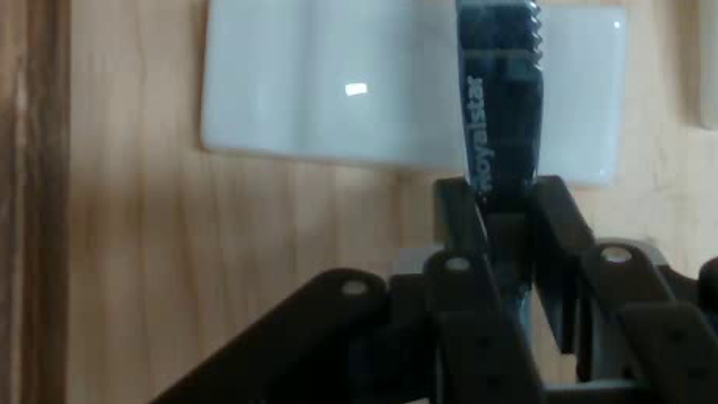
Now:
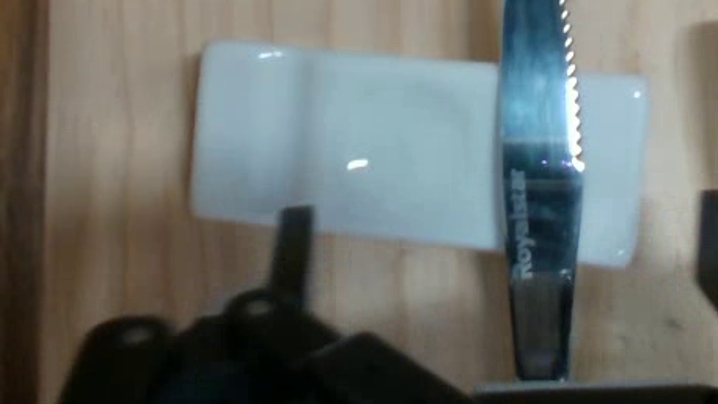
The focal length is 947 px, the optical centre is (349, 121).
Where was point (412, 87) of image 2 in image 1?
[406, 21]
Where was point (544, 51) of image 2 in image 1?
moved
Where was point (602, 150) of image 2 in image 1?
[583, 76]
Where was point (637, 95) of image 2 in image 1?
[617, 25]
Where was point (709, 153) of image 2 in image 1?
[685, 81]
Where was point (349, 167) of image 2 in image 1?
[348, 97]
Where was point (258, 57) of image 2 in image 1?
out of view
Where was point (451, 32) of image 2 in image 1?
out of view
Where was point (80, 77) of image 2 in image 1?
[94, 19]
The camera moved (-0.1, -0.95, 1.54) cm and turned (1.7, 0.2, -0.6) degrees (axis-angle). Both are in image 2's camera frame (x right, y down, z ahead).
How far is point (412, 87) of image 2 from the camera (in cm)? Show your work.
Match in image 1: (406, 21)
Lens distortion: small
Without the rotation = (406, 21) rotated by (-1.7, -0.2, 0.6) degrees = (403, 50)
Disparity in y = 50 − 87 = -37 px
Pixels from centre = 50 − 121 = -71 px
Depth = (focal length × move down − pixels from centre × move ahead) / disparity = (947 × (-0.95) − (-71) × 1.54) / (-37) = (-899.65 − (-109.34)) / (-37) = -790.31 / (-37) = 21.4 cm
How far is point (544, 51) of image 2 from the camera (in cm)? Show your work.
Match in image 1: it moved, so can't triangulate
Depth by eye ≈ 21.3 cm
